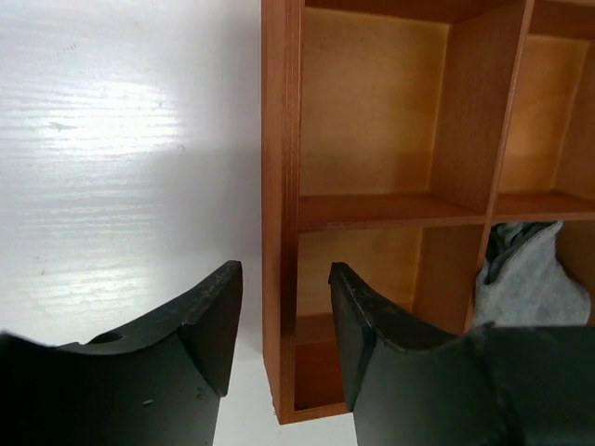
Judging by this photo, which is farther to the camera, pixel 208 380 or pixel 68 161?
pixel 68 161

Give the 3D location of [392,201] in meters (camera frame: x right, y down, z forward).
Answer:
(0.043, -0.013, 0.169)

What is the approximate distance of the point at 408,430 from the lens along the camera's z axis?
61mm

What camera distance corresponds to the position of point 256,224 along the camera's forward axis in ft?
0.56

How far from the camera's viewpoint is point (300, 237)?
0.18 metres

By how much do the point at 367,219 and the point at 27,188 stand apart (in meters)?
0.13

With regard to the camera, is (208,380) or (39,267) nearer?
(208,380)

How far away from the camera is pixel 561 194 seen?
0.644 ft

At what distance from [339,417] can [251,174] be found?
0.16 metres

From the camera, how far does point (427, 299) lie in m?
0.19

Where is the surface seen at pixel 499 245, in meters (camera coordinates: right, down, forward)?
(0.087, 0.008, 0.158)

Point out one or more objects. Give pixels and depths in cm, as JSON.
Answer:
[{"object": "grey sock", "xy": [525, 280], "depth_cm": 15.6}]

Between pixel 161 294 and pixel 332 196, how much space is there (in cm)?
9.2

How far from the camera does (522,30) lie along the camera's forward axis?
0.13 metres

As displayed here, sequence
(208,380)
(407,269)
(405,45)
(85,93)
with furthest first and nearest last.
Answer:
(407,269) > (405,45) > (85,93) > (208,380)

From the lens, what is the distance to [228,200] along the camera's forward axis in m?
0.16

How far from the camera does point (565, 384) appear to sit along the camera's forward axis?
3.1 centimetres

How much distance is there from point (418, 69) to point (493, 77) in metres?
0.04
